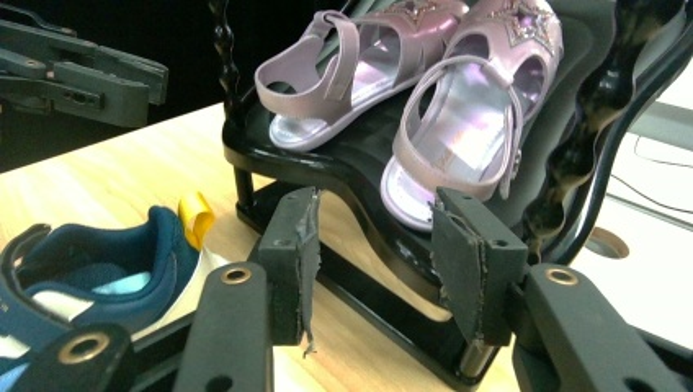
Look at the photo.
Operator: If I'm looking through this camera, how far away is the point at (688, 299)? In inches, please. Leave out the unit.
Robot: 12.1
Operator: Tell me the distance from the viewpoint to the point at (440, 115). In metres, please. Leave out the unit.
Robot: 0.224
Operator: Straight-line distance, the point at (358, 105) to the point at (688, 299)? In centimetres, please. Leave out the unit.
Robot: 33.1
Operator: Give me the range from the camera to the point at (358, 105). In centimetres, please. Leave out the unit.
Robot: 26.3
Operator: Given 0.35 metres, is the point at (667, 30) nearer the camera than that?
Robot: Yes.
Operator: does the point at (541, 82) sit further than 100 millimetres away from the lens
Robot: Yes.
